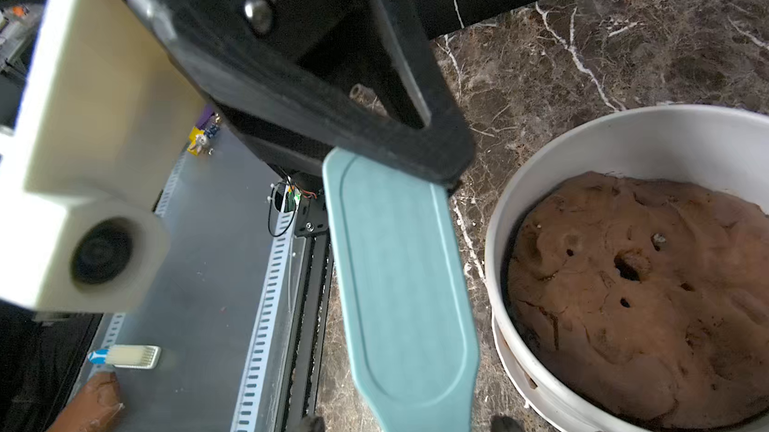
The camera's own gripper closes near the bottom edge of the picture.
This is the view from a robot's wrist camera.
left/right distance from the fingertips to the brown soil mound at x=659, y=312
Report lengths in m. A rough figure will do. Estimate: 0.17 m right.
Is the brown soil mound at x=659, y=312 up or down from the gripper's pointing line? It's down.
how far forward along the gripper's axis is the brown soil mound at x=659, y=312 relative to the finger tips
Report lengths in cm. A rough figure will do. About 11 cm along the axis.
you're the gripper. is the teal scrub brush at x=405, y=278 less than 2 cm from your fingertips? no
